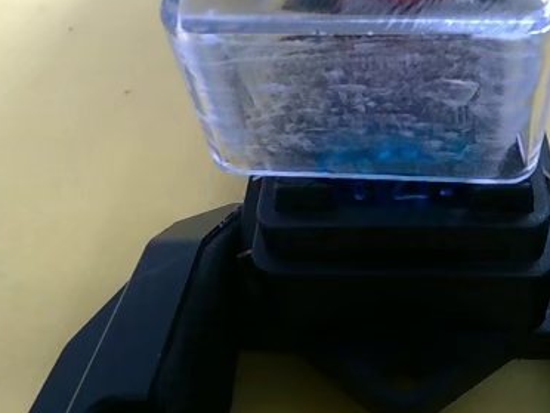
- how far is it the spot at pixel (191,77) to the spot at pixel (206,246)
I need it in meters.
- Somewhere around 0.024 meters.
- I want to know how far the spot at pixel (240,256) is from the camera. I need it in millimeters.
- About 82 millimeters from the camera.
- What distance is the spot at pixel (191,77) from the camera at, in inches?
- Maybe 2.4 inches.
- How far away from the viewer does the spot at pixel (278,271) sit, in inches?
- I'd say 2.8 inches.
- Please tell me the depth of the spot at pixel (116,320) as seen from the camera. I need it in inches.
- It's about 2.6 inches away.
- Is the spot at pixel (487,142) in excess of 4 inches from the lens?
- no
